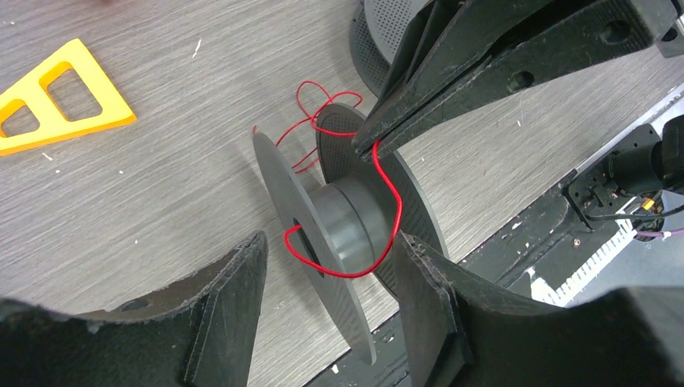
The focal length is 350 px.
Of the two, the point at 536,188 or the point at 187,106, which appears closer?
the point at 187,106

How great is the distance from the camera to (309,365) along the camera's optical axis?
0.364m

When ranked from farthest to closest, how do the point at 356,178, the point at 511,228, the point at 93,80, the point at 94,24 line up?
1. the point at 511,228
2. the point at 94,24
3. the point at 93,80
4. the point at 356,178

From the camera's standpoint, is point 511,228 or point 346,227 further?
point 511,228

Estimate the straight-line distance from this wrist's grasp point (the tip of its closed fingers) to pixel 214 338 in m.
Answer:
0.076

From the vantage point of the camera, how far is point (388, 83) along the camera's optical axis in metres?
0.182

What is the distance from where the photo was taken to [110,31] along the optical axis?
0.372 metres

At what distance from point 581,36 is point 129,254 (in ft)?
1.263

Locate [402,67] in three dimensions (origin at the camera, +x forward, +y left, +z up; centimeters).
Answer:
(18.1, -3.2, 6.6)

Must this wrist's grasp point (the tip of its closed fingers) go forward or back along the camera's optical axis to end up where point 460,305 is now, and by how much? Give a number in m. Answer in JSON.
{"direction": "back", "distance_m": 0.076}

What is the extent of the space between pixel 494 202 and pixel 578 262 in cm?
14.3

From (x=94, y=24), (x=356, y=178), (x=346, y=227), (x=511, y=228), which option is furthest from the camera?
(x=511, y=228)

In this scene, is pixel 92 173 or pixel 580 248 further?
pixel 580 248

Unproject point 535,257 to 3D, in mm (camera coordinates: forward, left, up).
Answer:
(447, -251, -82)

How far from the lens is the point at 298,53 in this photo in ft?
1.371

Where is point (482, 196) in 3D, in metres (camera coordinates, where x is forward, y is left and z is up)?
(0.445, -0.180, -0.003)

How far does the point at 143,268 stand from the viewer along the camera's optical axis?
343mm

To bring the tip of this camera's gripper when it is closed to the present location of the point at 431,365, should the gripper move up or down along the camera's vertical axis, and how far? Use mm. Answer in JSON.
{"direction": "down", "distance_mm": 28}

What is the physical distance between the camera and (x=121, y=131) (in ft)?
1.176

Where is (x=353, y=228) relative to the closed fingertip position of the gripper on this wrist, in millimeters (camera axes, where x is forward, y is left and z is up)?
(103, -12, -6)

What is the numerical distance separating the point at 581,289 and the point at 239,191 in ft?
1.483

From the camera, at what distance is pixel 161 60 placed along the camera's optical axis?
37.9 centimetres

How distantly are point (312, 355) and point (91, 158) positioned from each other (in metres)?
0.303

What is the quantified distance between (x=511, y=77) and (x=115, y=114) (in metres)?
0.360

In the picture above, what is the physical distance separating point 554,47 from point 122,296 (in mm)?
389

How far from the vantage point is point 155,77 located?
0.375 m

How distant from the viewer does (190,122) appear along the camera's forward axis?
14.80 inches
